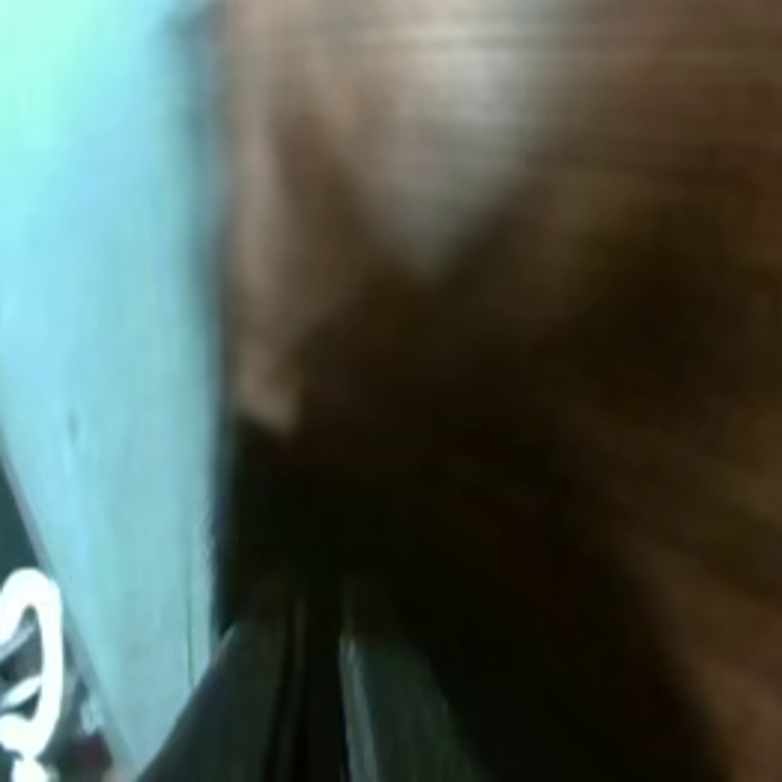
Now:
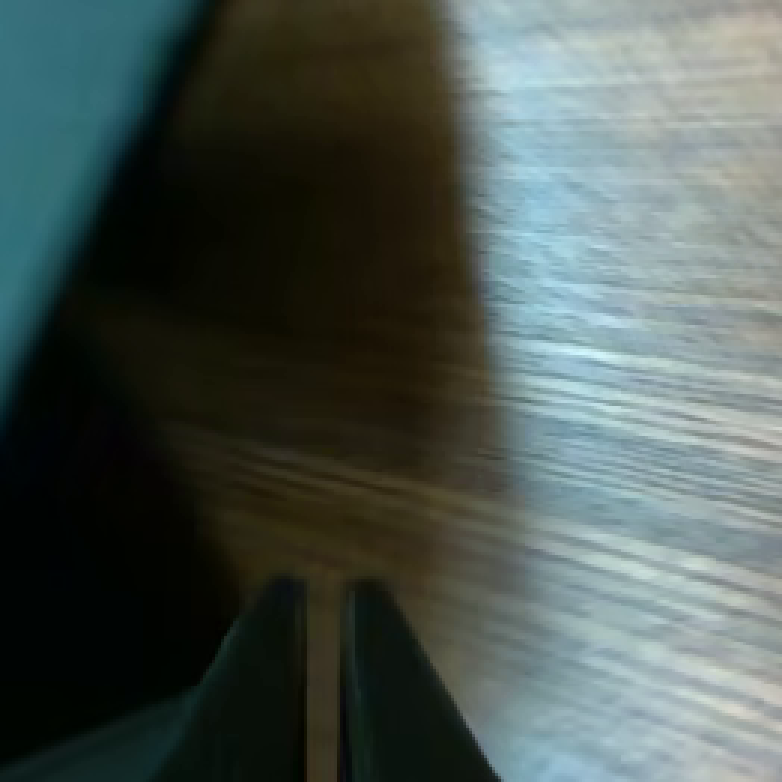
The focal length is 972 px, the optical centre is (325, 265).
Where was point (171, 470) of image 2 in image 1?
[665, 601]
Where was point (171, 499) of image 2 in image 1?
[659, 632]
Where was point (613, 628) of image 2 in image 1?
out of view
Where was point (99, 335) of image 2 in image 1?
[604, 437]
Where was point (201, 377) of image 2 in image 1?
[725, 519]
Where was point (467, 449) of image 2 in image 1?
out of view
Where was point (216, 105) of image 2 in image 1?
out of view
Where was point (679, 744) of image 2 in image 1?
out of view
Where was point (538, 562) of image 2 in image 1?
out of view
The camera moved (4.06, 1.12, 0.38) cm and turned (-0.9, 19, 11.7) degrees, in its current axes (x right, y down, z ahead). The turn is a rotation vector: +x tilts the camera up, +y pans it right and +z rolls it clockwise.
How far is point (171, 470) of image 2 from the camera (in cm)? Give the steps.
Same point in image 1: (665, 601)
Lens distortion: small
Corrected for the turn = (665, 601) rotated by (0.9, -19, -11.7) degrees = (385, 524)
Parallax in x = 385 - 171 = 214 px
Pixels from centre = 385 - 325 = 60 px
Depth = (focal length × move right - pixels from centre × move ahead) / parallax = (972 × 4.06 - 60 × 0.38) / 214 = (3946.32 - 22.8) / 214 = 3923.52 / 214 = 18.3 cm
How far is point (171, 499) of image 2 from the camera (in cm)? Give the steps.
Same point in image 1: (659, 632)
Lens distortion: small
Corrected for the turn = (659, 632) rotated by (0.9, -19, -11.7) degrees = (386, 553)
Parallax in x = 386 - 171 = 215 px
Pixels from centre = 386 - 325 = 61 px
Depth = (focal length × move right - pixels from centre × move ahead) / parallax = (972 × 4.06 - 61 × 0.38) / 215 = (3946.32 - 23.18) / 215 = 3923.14 / 215 = 18.2 cm
